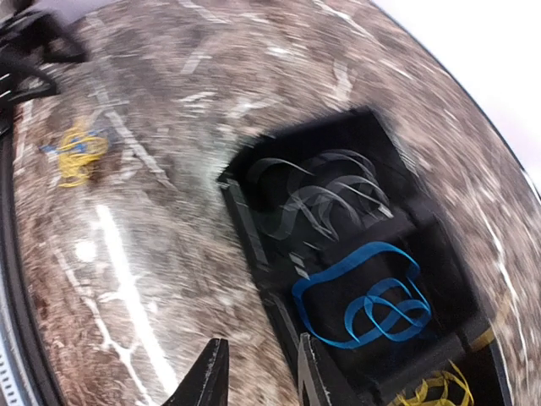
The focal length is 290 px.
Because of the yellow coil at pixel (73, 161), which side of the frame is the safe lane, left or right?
right
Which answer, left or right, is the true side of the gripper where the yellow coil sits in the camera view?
left
